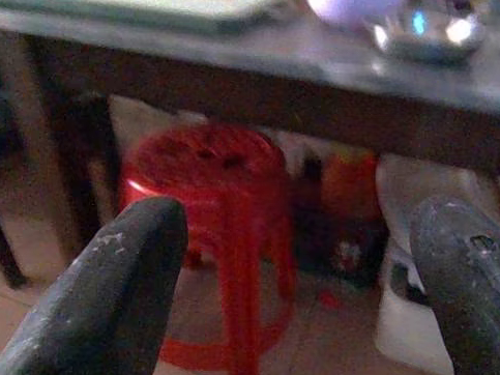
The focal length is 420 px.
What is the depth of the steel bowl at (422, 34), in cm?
46.0
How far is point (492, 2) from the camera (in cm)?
79.8
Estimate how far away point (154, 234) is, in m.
0.079
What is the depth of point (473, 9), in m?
0.755
